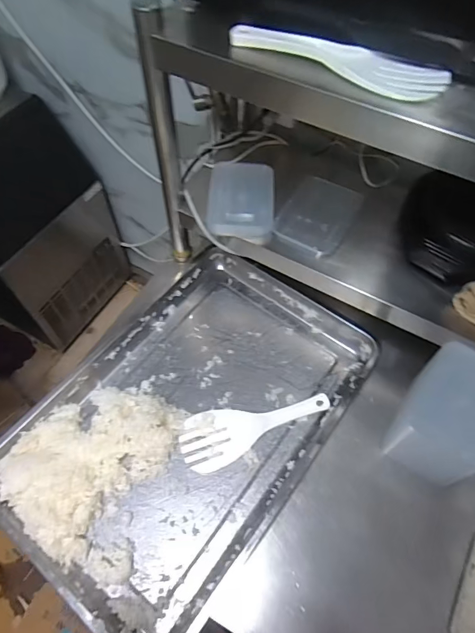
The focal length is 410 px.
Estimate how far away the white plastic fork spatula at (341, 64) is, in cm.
47.4
